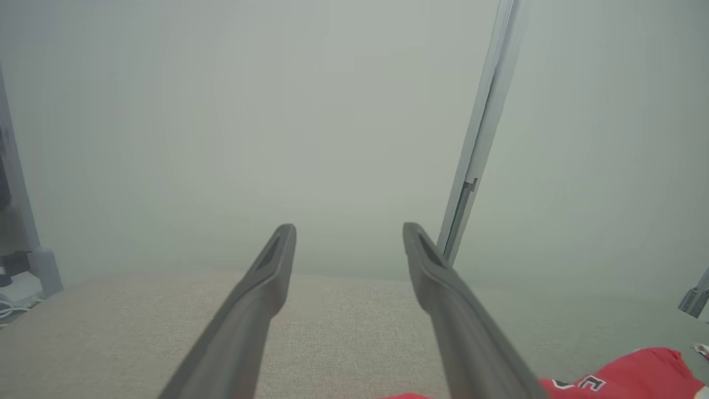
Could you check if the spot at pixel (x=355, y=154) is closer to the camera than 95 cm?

Yes.

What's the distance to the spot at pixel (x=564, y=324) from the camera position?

38.6 cm.

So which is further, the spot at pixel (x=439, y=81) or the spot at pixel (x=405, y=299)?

The spot at pixel (x=439, y=81).

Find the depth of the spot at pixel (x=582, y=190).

72.1 cm.

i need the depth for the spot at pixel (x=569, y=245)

77.8 cm.

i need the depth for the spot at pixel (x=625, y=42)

59.7 cm.

